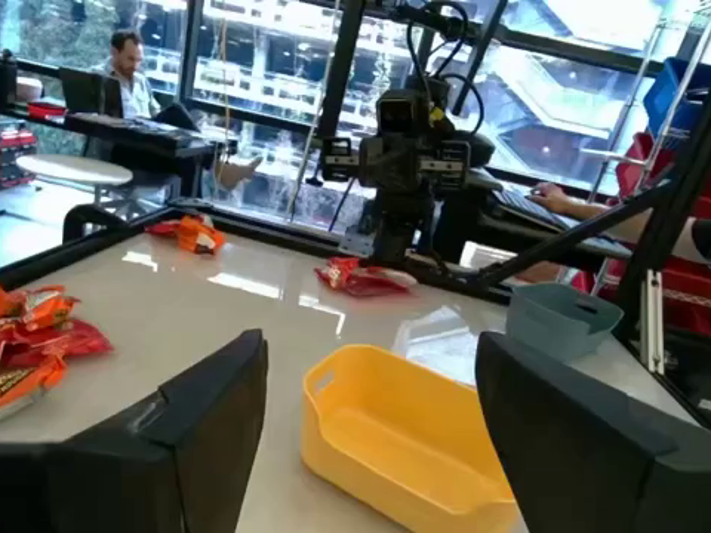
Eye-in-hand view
hey which is further back, the yellow tray near (408, 430) or pixel (486, 193) That's pixel (486, 193).
ok so pixel (618, 483) and pixel (375, 139), which one is further away from the camera in this shot pixel (375, 139)
pixel (67, 82) further from lens than pixel (345, 151) yep
Where along the depth axis is pixel (27, 138), counting from the camera? Roughly is fine. It's roughly 339 cm from the lens.
